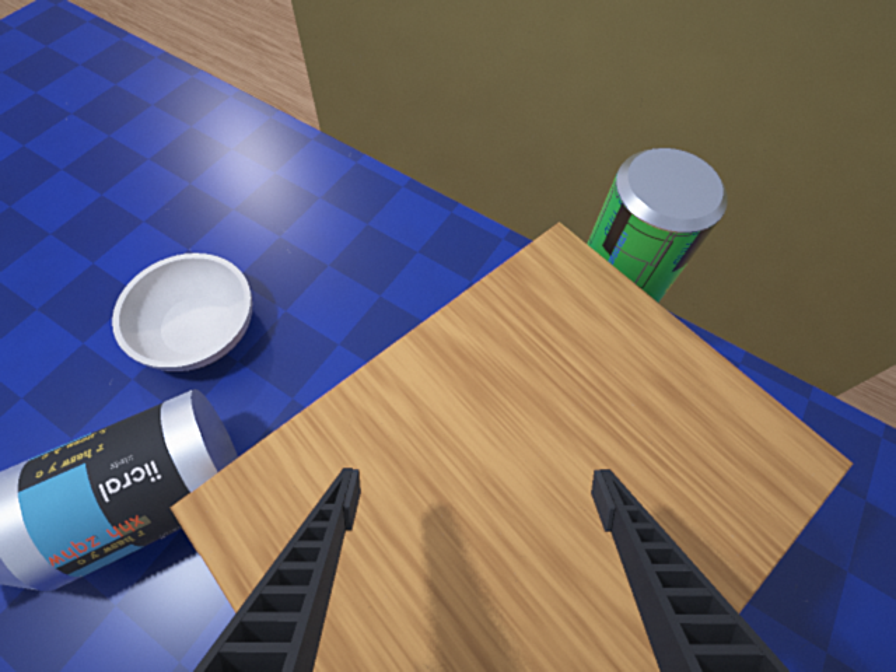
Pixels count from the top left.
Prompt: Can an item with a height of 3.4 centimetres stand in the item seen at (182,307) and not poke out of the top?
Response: no

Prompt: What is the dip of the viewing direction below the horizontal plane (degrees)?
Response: 62 deg

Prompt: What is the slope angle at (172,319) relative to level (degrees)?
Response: 1 deg

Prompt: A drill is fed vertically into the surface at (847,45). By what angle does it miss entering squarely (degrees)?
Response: 90 deg

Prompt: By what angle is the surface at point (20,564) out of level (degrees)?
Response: 47 deg

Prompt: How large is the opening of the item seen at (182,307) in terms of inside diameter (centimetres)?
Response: 7.7 centimetres

